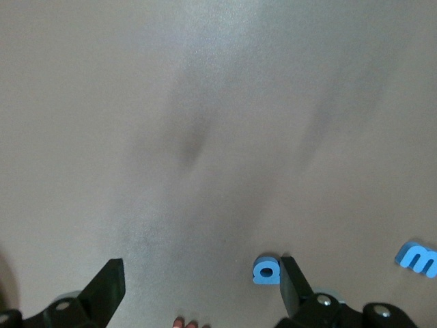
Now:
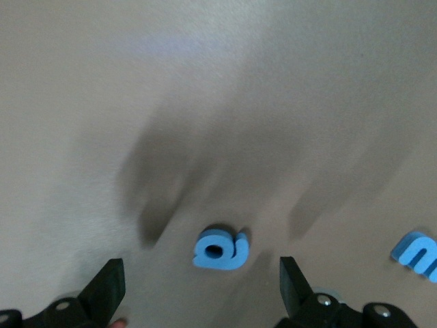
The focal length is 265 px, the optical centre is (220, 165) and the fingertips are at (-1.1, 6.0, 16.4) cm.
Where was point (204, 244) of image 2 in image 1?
[259, 268]
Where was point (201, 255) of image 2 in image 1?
[258, 275]
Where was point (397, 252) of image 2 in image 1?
[399, 258]
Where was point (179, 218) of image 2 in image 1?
[239, 252]
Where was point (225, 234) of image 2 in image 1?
[273, 259]
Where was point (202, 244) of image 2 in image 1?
[258, 268]
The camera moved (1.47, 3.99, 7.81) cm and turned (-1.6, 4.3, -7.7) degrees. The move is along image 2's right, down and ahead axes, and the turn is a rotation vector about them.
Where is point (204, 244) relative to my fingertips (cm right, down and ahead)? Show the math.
Match in image 1: (259, 268)
Lens distortion: small
Without the rotation = (259, 268) rotated by (1.6, -4.3, 7.7) degrees = (225, 262)
Shift in x = 225 - 204 = 21 px
Pixels from centre = 225 - 220 = 5 px
Depth = (focal length * move right - pixels from centre * move ahead) / shift = (265 * 1.47 - 5 * 7.81) / 21 = (389.55 - 39.05) / 21 = 350.5 / 21 = 16.7 cm
Right of the camera = (x - centre x) * depth / focal length = (204 - 220) * 16.7 / 265 = -1.0 cm
Down from the camera = (y - centre y) * depth / focal length = (244 - 165) * 16.7 / 265 = 5.0 cm
Offset = (right, down, depth) - fingertips = (-1.0, 5.0, 16.7) - (-1.1, 6.0, 16.4) = (0.1, -1.0, 0.3) cm
Would closing now pinch that exact spot? yes
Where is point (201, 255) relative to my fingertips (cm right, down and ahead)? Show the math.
Match in image 1: (258, 275)
Lens distortion: small
Without the rotation = (258, 275) rotated by (1.6, -4.3, 7.7) degrees = (223, 269)
Shift in x = 223 - 201 = 22 px
Pixels from centre = 223 - 220 = 3 px
Depth = (focal length * move right - pixels from centre * move ahead) / shift = (265 * 1.47 - 3 * 7.81) / 22 = (389.55 - 23.43) / 22 = 366.12 / 22 = 16.6 cm
Right of the camera = (x - centre x) * depth / focal length = (201 - 220) * 16.6 / 265 = -1.2 cm
Down from the camera = (y - centre y) * depth / focal length = (255 - 165) * 16.6 / 265 = 5.6 cm
Offset = (right, down, depth) - fingertips = (-1.2, 5.6, 16.6) - (-1.1, 6.0, 16.4) = (-0.1, -0.4, 0.2) cm
Would closing now pinch that exact spot? yes
